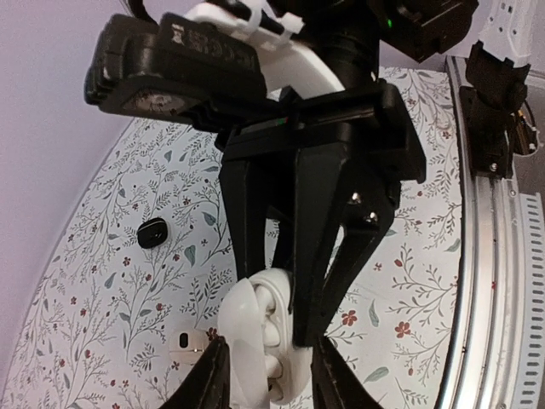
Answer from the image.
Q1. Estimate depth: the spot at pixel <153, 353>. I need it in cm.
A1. 33.6

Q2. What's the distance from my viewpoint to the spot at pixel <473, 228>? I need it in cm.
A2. 30.7

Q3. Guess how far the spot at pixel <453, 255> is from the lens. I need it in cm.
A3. 30.0

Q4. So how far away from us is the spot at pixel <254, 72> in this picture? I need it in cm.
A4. 8.6

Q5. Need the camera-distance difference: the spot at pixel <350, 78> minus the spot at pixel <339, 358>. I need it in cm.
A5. 5.9

